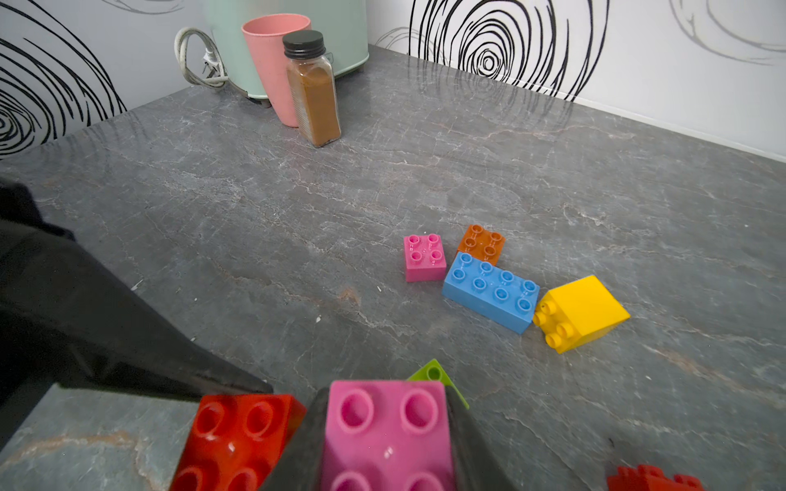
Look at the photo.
Prompt: Does reaching the tipped yellow brick seen at (580, 312) mean moving the hand left or right?
Response: right

Prompt: Test item: indicate whether the long blue brick seen at (491, 291) is located left or right of the gripper.
Response: right

Prompt: Does the hand's line of travel pass the orange brick seen at (481, 242) at a distance of 4cm or less? (Y/N)
Response: N

Prompt: How far from the camera would you say the orange brick seen at (481, 242) is?
Response: 23.0cm

Prompt: Is the gap between the fingertips and the pink square brick seen at (387, 434) smaller than 1cm? (Y/N)
Response: N

